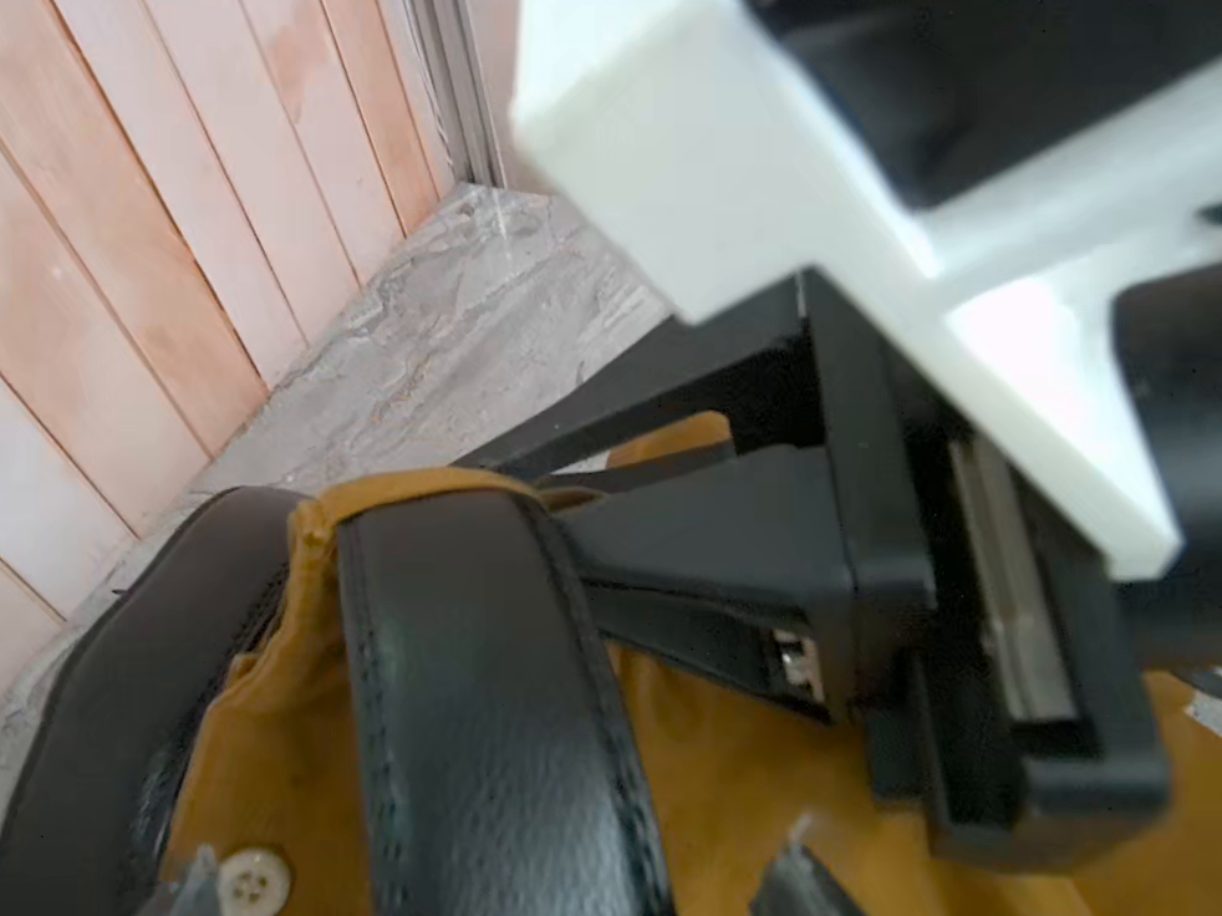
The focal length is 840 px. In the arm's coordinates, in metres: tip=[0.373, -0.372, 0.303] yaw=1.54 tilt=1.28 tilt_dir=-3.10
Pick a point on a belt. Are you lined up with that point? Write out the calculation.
Belt: pixel (487, 682)
Where the gripper would land if it went straight down: (494, 884)
Error right in the picture ≈ -0.001 m
Error up in the picture ≈ 0.021 m
Picture right, in the arm's axes = (cos(yaw), sin(yaw)) = (cos(1.54), sin(1.54)) = (0.031, 1.000)
Picture up, in the arm's axes = (-sin(yaw), cos(yaw)) = (-1.000, 0.031)
Move = error right × picture right + error up × picture up = -0.001 × (0.031, 1.000) + 0.021 × (-1.000, 0.031) = (-0.021, 0.000) m
Target = tip + move = (0.373, -0.372) + (-0.021, 0.000) = (0.352, -0.372) m
Length of the move = √((-0.021)² + 0.000²) = 0.021 m
Lined up (within 0.02 m)? 0.021 ≥ 0.02, so no
